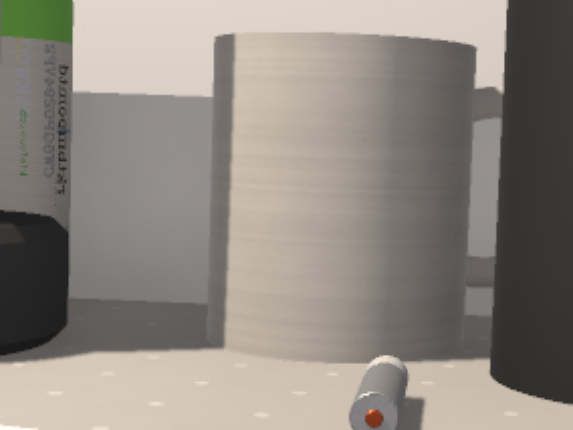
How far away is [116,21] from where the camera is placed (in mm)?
1053

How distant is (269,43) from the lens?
0.338 meters

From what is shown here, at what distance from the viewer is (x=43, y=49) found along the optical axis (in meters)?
0.431

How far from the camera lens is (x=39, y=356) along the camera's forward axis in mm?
336

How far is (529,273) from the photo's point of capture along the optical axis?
301 millimetres

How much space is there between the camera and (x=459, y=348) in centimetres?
36.1

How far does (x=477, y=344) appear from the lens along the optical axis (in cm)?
37.5
